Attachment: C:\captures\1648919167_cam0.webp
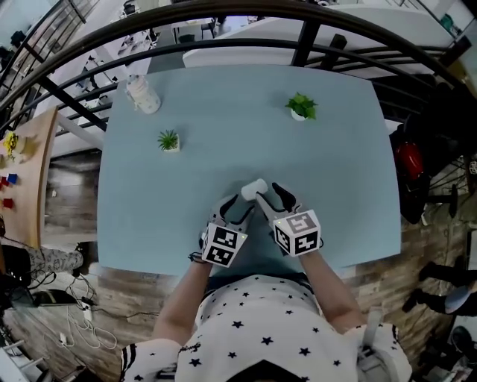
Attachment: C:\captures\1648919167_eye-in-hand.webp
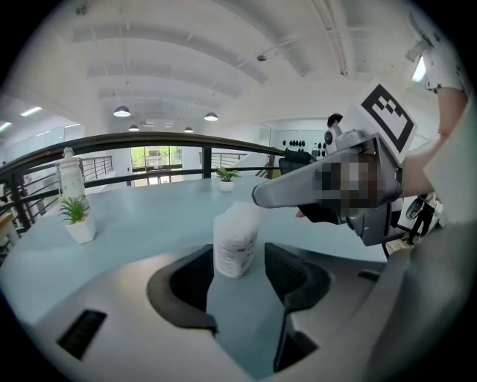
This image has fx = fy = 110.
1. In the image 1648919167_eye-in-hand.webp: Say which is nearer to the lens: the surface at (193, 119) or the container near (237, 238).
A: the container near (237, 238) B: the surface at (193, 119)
A: the container near (237, 238)
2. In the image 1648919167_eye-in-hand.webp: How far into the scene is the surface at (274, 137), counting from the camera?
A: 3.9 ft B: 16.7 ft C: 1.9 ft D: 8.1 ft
B: 16.7 ft
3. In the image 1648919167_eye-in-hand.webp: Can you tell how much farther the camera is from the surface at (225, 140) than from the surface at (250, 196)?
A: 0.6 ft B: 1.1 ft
B: 1.1 ft
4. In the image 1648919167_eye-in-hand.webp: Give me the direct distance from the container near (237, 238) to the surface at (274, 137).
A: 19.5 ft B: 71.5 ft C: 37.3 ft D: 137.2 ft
A: 19.5 ft
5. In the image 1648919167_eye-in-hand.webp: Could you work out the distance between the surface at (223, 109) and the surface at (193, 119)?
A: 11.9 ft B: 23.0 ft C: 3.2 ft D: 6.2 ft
D: 6.2 ft
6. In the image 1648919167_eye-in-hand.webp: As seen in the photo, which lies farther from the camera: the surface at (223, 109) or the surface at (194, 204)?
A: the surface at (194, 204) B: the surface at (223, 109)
B: the surface at (223, 109)
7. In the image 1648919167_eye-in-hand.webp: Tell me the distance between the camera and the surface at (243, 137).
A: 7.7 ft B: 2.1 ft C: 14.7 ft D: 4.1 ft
C: 14.7 ft
